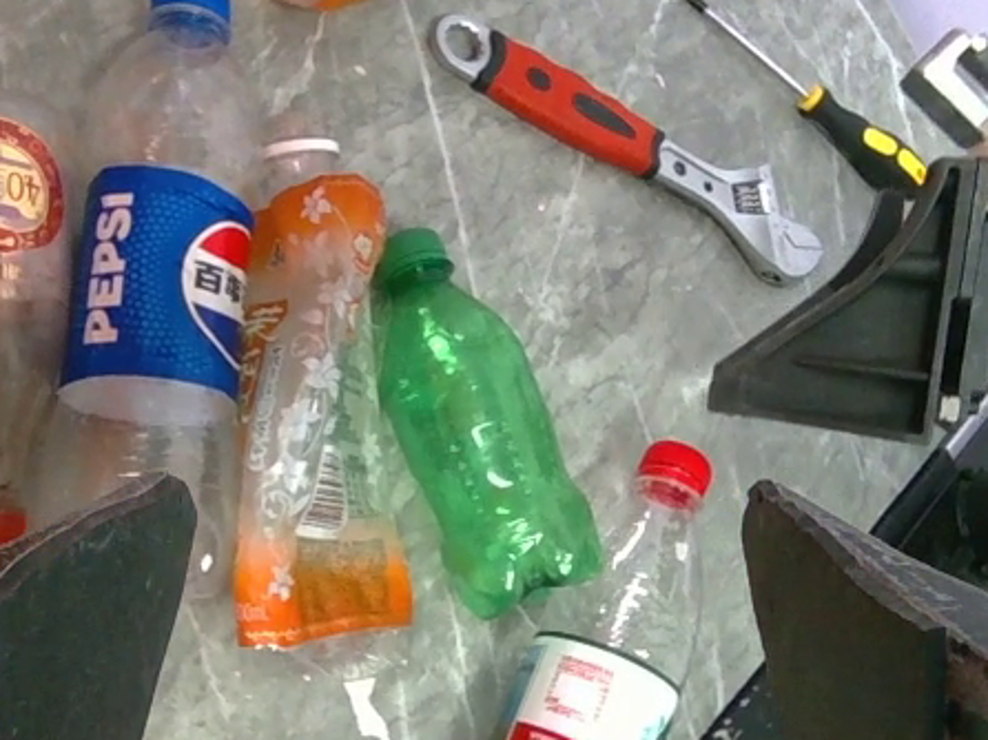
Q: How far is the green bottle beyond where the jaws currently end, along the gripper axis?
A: 15 centimetres
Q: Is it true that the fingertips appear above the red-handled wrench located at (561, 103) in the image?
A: no
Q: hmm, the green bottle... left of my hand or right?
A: left
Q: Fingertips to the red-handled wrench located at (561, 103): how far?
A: 37 centimetres
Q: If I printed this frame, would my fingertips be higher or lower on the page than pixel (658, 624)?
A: higher
